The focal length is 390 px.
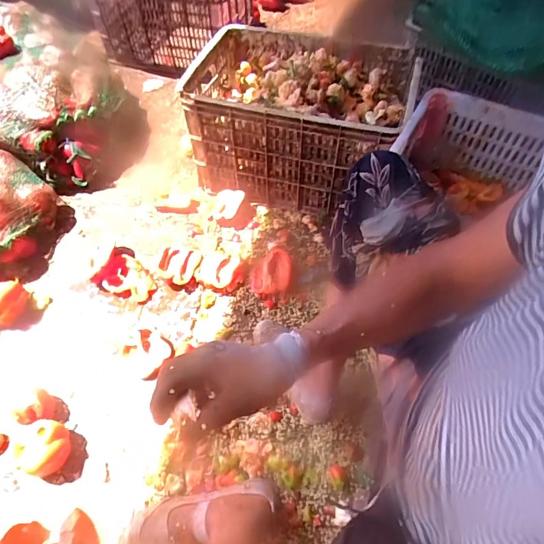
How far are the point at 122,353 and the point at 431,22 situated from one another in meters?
1.138

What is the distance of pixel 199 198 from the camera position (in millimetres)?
1096

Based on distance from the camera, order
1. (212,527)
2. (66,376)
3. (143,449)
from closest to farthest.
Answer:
1. (212,527)
2. (143,449)
3. (66,376)

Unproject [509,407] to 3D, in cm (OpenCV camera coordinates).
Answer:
(17.2, 9.8, 28.6)

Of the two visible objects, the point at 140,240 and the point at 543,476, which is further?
the point at 140,240

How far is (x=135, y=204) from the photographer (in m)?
1.102

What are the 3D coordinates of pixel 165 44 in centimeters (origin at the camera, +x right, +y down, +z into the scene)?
(-40.2, -85.6, 148.4)

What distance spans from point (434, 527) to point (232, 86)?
1056mm

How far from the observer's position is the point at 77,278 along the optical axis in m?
0.927

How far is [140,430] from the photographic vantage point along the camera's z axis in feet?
2.409

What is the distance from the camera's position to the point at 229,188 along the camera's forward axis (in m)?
1.056

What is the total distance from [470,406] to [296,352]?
0.529ft

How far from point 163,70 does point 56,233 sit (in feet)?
2.826

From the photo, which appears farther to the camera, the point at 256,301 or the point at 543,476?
the point at 256,301

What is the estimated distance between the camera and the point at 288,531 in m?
0.654

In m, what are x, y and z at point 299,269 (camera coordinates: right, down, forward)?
(0.065, -0.005, 0.947)

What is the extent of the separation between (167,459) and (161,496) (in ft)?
0.193

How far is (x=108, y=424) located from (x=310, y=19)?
5.790 feet

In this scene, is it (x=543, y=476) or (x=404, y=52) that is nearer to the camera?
(x=543, y=476)

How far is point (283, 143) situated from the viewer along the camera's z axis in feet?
2.956

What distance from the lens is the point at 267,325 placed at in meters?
0.826

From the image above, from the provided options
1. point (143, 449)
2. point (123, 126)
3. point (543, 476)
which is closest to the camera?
point (543, 476)

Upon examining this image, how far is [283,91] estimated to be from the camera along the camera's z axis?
3.047ft
